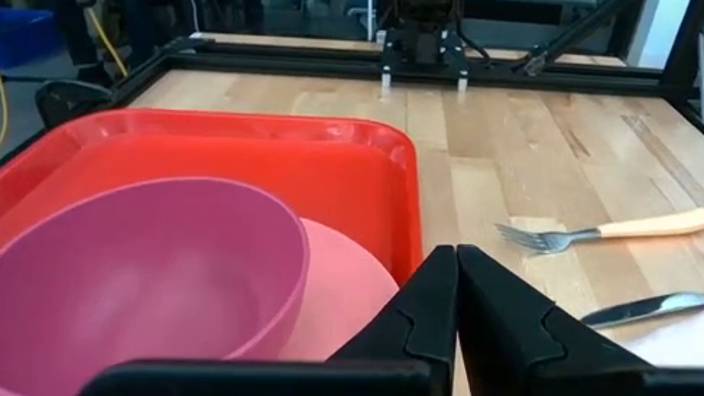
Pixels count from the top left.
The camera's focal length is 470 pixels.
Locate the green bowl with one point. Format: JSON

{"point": null}

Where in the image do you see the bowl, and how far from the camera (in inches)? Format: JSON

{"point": [135, 288], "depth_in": 11.5}

